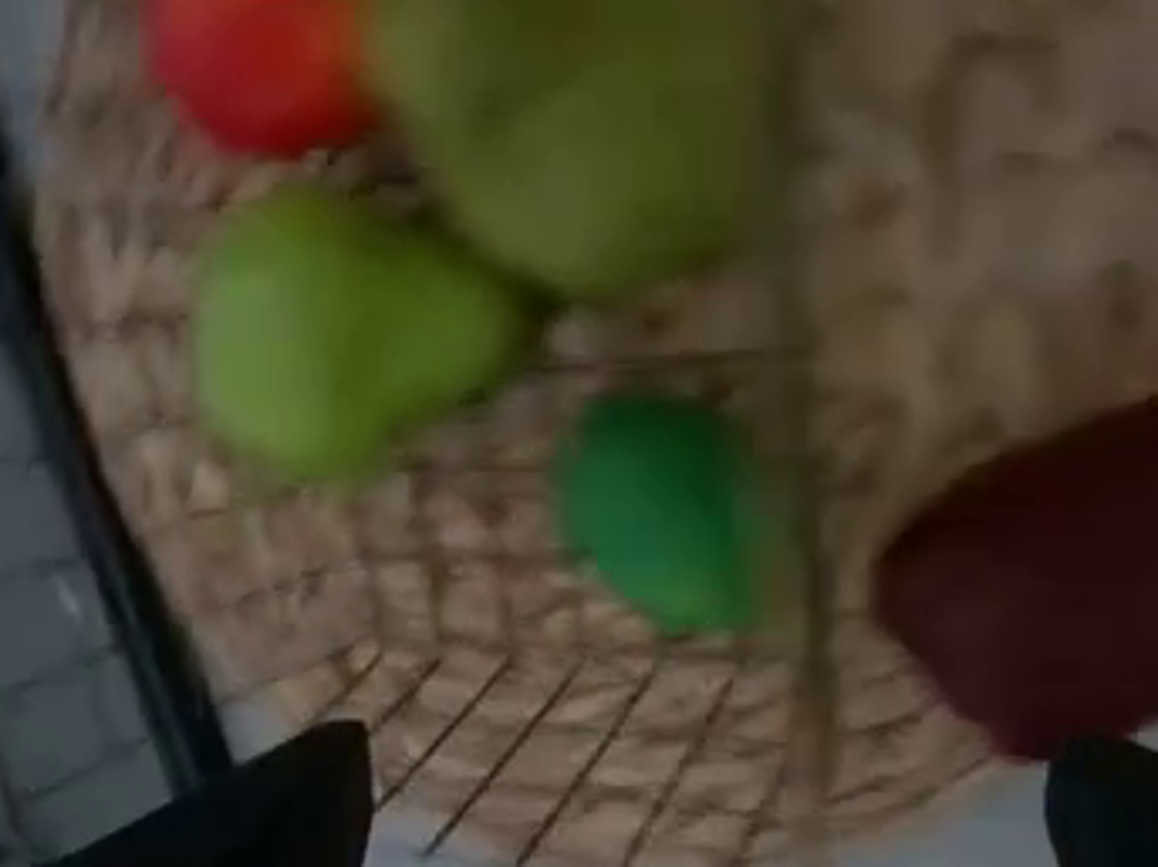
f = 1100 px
**Question:** open gripper how much for the small green fruit @ (670, 511)?
**Answer:** 50 mm

**Question:** Estimate the camera's range to the small green fruit @ (670, 511).
**Answer:** 261 mm

